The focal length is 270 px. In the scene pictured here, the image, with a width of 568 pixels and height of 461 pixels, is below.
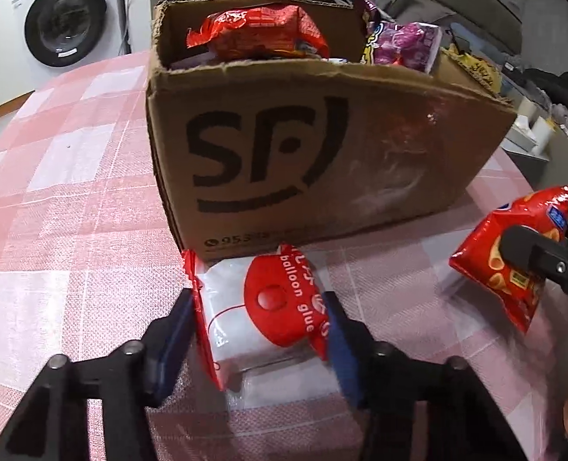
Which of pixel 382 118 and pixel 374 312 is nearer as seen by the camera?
pixel 382 118

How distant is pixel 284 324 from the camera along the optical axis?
4.33 inches

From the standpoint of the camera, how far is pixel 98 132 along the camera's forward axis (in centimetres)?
23.3

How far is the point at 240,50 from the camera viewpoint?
0.133 m

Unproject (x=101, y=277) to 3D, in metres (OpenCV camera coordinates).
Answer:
(-0.119, 0.032, 0.145)

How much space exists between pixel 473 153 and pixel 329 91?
13.5 centimetres

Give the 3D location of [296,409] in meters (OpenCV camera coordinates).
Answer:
(0.009, 0.097, 0.123)

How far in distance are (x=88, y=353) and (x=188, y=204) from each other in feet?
0.366

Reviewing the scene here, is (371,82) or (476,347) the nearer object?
(371,82)

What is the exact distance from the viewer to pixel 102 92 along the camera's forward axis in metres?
0.287

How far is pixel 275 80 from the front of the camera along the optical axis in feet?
0.274

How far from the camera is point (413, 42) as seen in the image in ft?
0.513

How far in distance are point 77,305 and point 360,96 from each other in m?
0.196

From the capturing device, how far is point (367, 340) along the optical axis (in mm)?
85

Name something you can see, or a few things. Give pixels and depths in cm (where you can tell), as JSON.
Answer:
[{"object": "pink checked desk", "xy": [46, 214], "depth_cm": 16.2}, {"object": "washing machine", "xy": [64, 22]}, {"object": "white-and-red packet", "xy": [261, 314], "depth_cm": 11.2}, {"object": "red bag", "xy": [261, 33], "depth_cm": 12.8}, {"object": "cardboard box", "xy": [309, 149], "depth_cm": 11.4}]

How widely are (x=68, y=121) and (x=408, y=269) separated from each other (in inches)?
16.12

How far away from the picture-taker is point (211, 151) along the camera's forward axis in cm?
10.0

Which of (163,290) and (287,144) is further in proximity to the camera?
(163,290)
